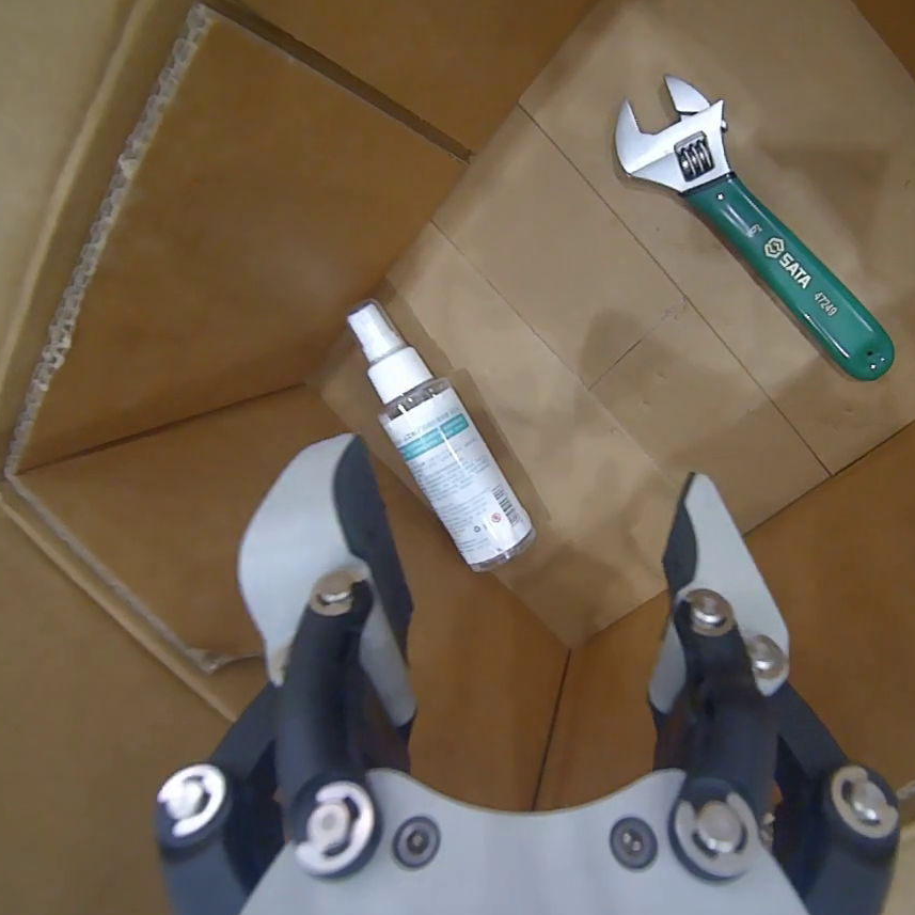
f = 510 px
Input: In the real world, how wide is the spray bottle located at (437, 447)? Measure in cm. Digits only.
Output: 3.7
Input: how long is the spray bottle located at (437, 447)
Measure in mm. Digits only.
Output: 140
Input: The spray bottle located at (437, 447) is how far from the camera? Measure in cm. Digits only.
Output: 24.2
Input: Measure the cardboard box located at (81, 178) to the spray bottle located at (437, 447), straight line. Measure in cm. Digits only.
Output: 15.6
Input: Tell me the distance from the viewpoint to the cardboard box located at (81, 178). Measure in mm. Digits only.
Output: 104
